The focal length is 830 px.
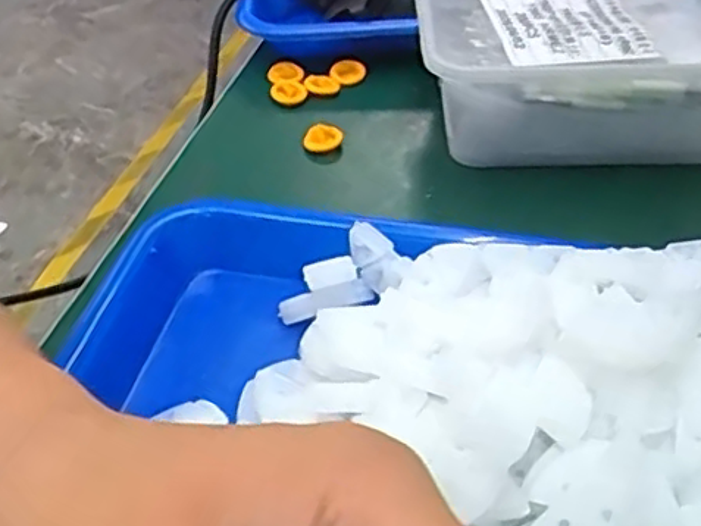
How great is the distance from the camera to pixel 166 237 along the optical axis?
34.8cm

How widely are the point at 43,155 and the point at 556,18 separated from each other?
1.34 m

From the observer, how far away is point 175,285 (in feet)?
1.16

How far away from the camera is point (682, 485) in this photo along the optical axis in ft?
0.73

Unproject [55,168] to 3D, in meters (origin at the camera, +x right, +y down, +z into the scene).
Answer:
(-0.540, -0.174, 1.532)

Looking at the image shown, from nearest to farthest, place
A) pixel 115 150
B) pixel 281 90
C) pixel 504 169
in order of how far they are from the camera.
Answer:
pixel 504 169
pixel 281 90
pixel 115 150

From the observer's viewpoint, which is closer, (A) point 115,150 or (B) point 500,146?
(B) point 500,146

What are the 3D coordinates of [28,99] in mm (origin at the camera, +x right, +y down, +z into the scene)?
(-636, -325, 1654)

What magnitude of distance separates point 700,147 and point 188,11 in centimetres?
165.6

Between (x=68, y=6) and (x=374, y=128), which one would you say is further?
(x=68, y=6)

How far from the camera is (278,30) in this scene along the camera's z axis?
1.488ft

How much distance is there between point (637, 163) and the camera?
40.6cm

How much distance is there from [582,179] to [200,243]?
192mm

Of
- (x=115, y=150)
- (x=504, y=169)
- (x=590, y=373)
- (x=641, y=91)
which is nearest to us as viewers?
(x=590, y=373)

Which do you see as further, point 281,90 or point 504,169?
point 281,90

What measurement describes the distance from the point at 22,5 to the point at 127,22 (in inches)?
10.83

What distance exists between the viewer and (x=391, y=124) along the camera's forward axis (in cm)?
44.0

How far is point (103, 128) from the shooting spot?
62.02 inches

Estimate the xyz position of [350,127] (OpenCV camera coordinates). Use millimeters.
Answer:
(0, -73, 441)

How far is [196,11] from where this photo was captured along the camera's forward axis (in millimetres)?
1870

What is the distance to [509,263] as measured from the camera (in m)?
0.29

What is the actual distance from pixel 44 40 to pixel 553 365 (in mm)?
1817

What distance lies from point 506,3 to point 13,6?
1.82 metres
